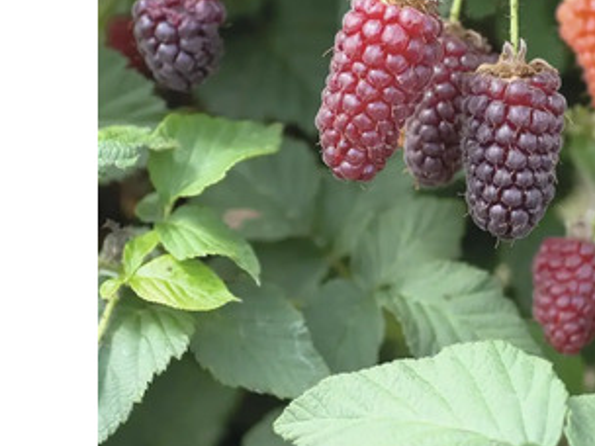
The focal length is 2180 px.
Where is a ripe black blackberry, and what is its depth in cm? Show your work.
Pixel: (511, 143)
Edge pixels: (505, 237), (521, 45)
Size in the image = √((521 − 505)² + (237 − 45)²) = 193 px
True size ≈ 3.8 cm
Depth = focal length × true size ÷ size in the image = 2180 × 3.8 ÷ 193 = 42.9 cm
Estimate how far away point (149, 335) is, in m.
0.46
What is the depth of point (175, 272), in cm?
46.1
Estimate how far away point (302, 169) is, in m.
0.53
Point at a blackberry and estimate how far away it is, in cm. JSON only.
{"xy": [376, 79], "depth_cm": 42.7}
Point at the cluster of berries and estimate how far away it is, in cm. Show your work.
Pixel: (441, 110)
Edge pixels: (335, 40), (554, 182)
Size in the image = √((554 − 335)² + (182 − 40)²) = 261 px
True size ≈ 5.2 cm
Depth = focal length × true size ÷ size in the image = 2180 × 5.2 ÷ 261 = 43.4 cm
